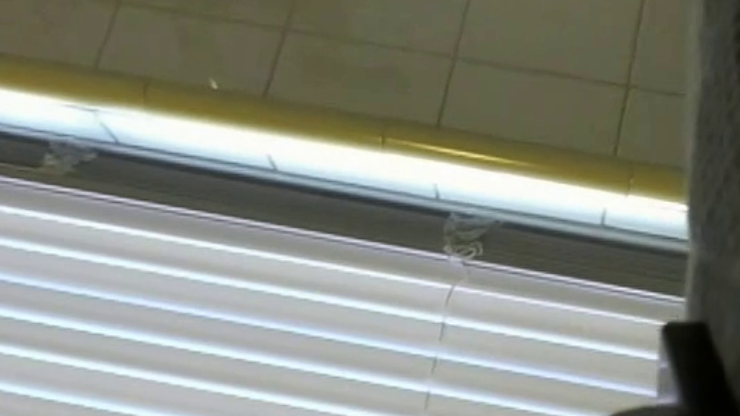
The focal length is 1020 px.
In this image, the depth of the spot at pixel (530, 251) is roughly 23.1 inches.
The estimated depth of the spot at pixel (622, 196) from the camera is 23.0 inches.
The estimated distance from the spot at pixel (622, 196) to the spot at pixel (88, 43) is 13.8 inches.
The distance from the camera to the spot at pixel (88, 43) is 27.1 inches.
